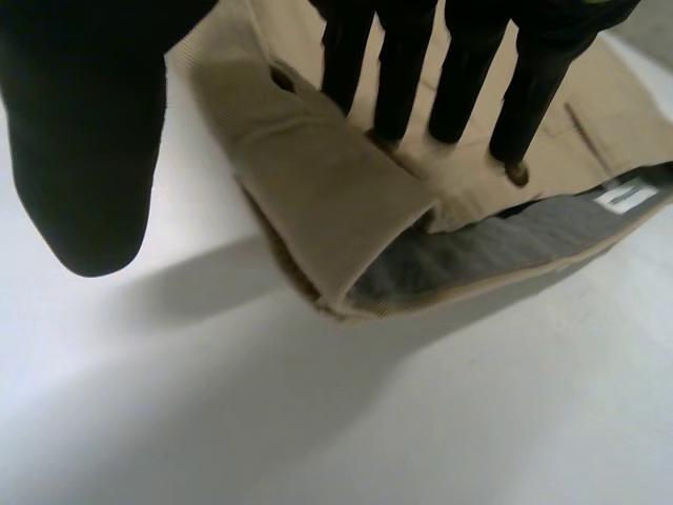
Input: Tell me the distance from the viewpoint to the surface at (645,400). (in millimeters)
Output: 173 mm
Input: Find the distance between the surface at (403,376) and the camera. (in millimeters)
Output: 149 mm
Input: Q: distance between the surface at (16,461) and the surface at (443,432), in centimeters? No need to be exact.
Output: 13 cm
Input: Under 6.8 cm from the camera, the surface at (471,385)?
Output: no
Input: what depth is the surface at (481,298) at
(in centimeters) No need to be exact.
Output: 18 cm
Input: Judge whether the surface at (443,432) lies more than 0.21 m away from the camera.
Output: no
